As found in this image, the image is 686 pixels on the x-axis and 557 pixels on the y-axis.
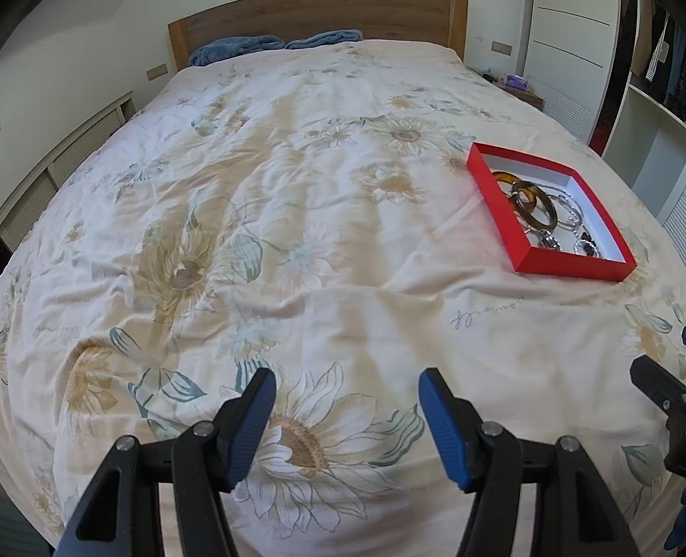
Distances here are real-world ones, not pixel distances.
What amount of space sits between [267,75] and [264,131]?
0.676 meters

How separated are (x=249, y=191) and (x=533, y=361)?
36.4 cm

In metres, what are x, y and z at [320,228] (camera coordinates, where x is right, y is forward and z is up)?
(-0.023, 0.293, 0.052)

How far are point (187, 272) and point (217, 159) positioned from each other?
7.81 inches

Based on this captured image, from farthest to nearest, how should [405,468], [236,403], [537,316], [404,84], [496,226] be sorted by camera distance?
[404,84] → [496,226] → [537,316] → [405,468] → [236,403]

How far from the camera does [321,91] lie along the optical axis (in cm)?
61.5

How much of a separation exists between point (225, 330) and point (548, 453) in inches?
9.08

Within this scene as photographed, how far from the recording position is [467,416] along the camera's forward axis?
7.7cm

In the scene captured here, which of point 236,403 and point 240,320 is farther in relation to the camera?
point 240,320

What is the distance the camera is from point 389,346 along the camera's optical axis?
198 millimetres

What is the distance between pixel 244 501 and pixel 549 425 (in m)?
0.217

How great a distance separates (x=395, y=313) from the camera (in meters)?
0.216

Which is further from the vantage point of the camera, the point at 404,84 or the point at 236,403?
the point at 404,84

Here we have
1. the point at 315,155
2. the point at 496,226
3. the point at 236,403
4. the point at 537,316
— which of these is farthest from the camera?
the point at 315,155

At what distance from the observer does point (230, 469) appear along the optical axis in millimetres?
58

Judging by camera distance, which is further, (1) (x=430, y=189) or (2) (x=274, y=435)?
(1) (x=430, y=189)

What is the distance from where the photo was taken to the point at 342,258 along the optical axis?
0.261 metres

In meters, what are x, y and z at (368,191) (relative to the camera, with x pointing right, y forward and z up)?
(0.030, 0.332, 0.105)

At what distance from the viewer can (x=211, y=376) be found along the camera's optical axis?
192mm

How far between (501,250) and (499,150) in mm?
183

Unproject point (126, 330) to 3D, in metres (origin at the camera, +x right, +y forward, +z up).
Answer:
(-0.194, 0.198, -0.043)

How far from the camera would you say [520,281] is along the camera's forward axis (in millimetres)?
236

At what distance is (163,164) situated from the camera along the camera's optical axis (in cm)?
40.7
